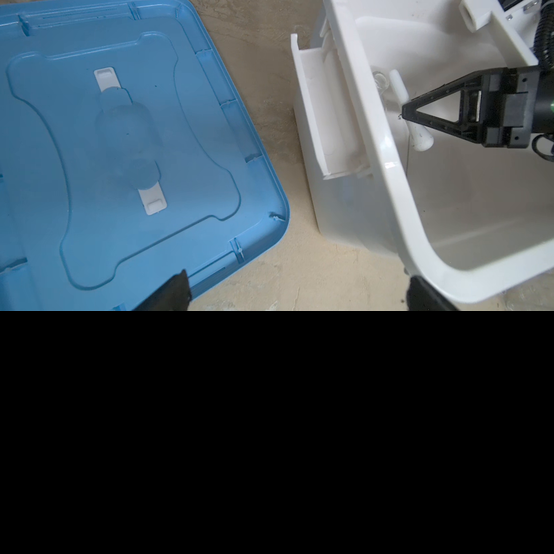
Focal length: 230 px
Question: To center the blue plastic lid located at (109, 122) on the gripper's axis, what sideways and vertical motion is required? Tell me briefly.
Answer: 19.5 cm to the left and 1.4 cm up should do it.

